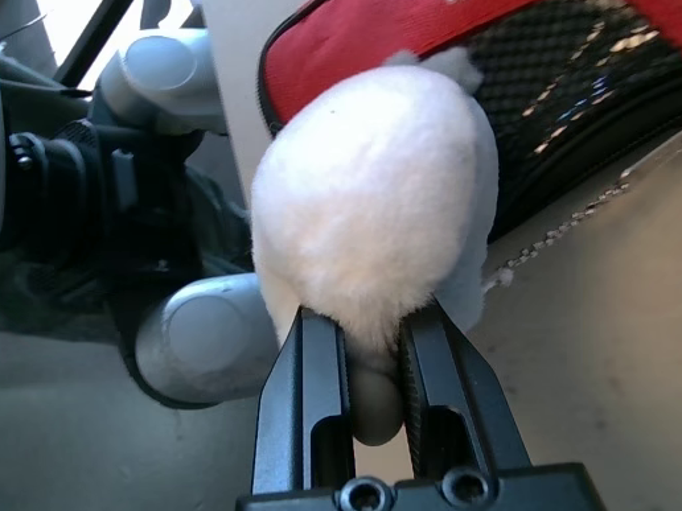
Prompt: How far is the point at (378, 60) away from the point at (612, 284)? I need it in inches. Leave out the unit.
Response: 4.6

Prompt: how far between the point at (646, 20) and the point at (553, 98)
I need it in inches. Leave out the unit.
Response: 1.4

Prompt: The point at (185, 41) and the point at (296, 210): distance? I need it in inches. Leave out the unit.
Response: 17.4

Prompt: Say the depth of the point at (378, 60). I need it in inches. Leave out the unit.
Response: 7.8

